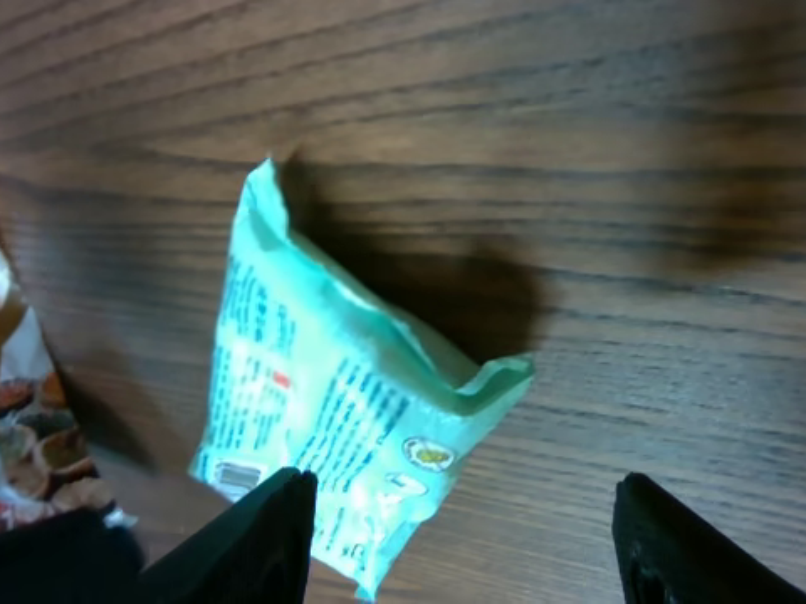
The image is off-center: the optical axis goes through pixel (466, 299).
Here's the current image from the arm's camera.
Q1. Give the vector from the gripper fingertips to the teal packet in mm, in the camera frame with x right, y down, z forward.
A1. (-25, -12, 28)

